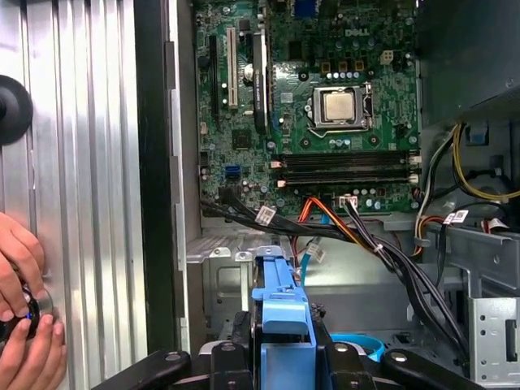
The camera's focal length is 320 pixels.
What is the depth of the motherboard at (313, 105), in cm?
35.7
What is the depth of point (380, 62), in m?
0.35
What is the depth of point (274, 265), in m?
0.20
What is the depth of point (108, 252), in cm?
38.8
